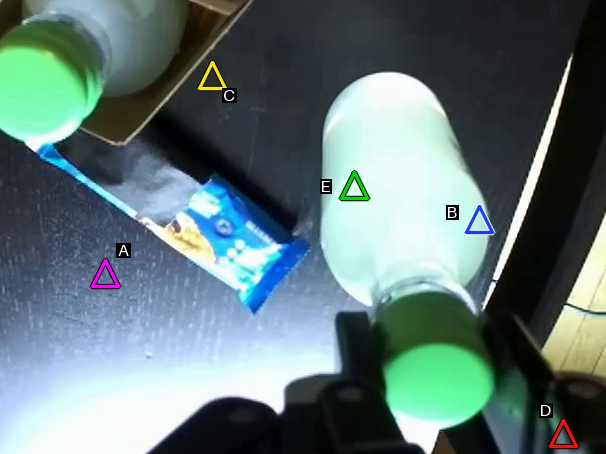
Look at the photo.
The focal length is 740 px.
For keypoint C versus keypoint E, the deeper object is keypoint C.
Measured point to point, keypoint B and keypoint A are 10.0 in apart.
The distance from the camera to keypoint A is 15.5 in.
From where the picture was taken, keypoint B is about 7.5 in away.
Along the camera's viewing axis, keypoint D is 4.7 in out.
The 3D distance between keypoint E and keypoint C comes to 6.5 in.
